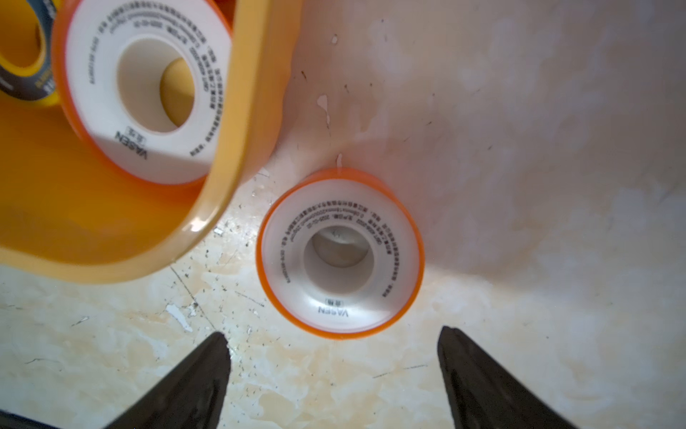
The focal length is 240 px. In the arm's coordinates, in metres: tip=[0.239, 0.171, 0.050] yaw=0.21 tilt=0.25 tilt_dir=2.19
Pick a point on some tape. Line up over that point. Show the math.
Tape: at (341, 247)
Spot straight below the gripper: (340, 319)
Gap right in the picture: about -0.002 m
Gap up in the picture: about 0.023 m
Picture right, in the arm's axes = (cos(yaw), sin(yaw)) = (cos(0.21), sin(0.21)) = (0.978, 0.208)
Picture up, in the arm's axes = (-sin(yaw), cos(yaw)) = (-0.208, 0.978)
Move = gap right * picture right + gap up * picture up = -0.002 * (0.978, 0.208) + 0.023 * (-0.208, 0.978) = (-0.007, 0.022) m
Target = tip + move = (0.239, 0.171) + (-0.007, 0.022) = (0.232, 0.193) m
Length of the move = sqrt((-0.007)^2 + 0.022^2) = 0.023 m
Lined up before moving (within 0.02 m)? 0.023 >= 0.02, so no
